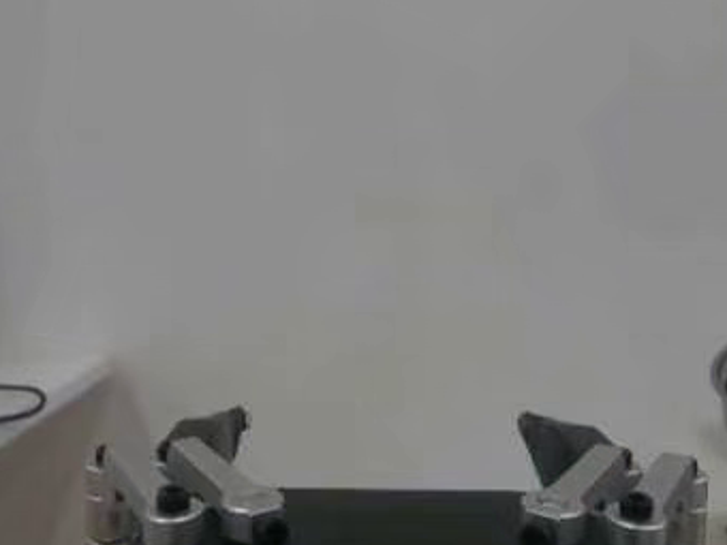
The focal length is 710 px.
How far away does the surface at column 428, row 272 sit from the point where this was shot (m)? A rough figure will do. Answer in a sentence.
The range from the camera to the surface at column 428, row 272 is 0.65 m.
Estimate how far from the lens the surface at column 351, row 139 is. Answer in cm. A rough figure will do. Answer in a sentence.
From the lens, the surface at column 351, row 139 is about 64 cm away.
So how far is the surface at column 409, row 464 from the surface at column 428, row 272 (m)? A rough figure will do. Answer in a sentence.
Measured in 3D, the distance from the surface at column 409, row 464 to the surface at column 428, row 272 is 0.19 m.
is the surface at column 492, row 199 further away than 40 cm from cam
yes
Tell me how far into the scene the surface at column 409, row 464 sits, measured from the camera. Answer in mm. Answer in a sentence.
From where the picture was taken, the surface at column 409, row 464 is about 676 mm away.
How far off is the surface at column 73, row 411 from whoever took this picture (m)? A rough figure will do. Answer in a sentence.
The surface at column 73, row 411 appears at a camera distance of 0.71 m.
